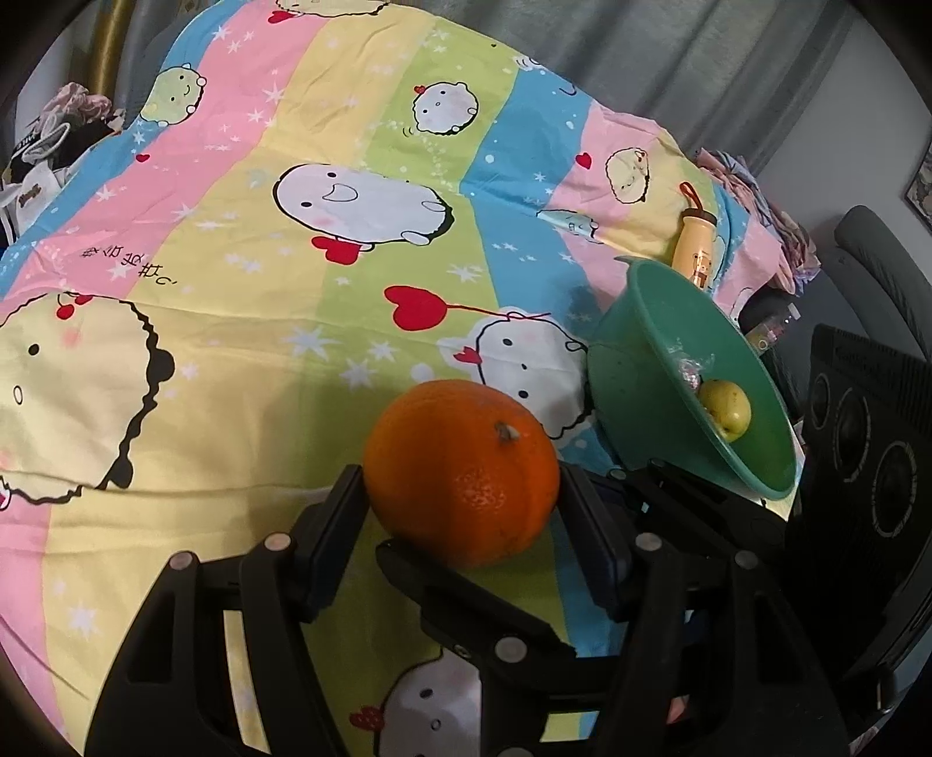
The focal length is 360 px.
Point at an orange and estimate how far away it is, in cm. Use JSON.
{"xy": [461, 471], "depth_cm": 8.9}
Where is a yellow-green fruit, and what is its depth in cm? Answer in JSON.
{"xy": [726, 403], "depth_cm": 24.1}
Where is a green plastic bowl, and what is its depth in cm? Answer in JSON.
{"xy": [648, 411], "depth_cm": 17.6}
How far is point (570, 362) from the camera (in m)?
0.251
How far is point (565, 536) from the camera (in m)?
0.165
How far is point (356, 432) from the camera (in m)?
0.155
